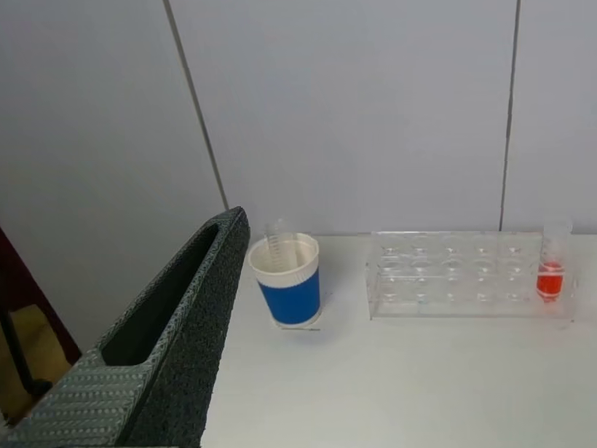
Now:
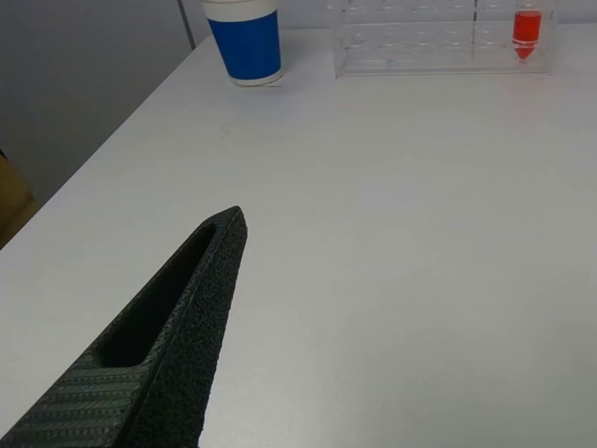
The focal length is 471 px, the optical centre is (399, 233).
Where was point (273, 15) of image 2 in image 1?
[315, 275]
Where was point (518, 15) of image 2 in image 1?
[541, 275]
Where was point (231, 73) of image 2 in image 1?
[276, 319]
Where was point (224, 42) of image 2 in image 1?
[272, 300]
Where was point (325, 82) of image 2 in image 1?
[361, 326]
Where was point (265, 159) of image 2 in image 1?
[306, 446]
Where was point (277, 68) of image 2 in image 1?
[317, 310]
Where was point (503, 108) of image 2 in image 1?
[528, 376]
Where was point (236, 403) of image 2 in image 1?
out of view
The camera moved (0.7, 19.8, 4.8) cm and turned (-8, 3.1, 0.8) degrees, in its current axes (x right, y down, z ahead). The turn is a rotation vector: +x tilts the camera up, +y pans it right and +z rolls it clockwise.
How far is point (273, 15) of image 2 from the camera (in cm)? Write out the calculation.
Match in image 1: (315, 275)
Lens distortion: small
Corrected for the turn = (315, 275) rotated by (8, -3.1, -0.8) degrees = (289, 211)
Parallax in y = 211 − 15 = 196 px
Pixels from centre = 211 − 233 = -22 px
Depth = (focal length × move down − pixels from centre × move ahead) / parallax = (471 × 19.8 − (-22) × 4.8) / 196 = (9325.8 − (-105.6)) / 196 = 9431.4 / 196 = 48.1 cm
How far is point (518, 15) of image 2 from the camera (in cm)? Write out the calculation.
Match in image 1: (541, 275)
Lens distortion: small
Corrected for the turn = (541, 275) rotated by (8, -3.1, -0.8) degrees = (513, 207)
Parallax in y = 207 − 15 = 192 px
Pixels from centre = 207 − 233 = -26 px
Depth = (focal length × move down − pixels from centre × move ahead) / parallax = (471 × 19.8 − (-26) × 4.8) / 192 = (9325.8 − (-124.8)) / 192 = 9450.6 / 192 = 49.2 cm
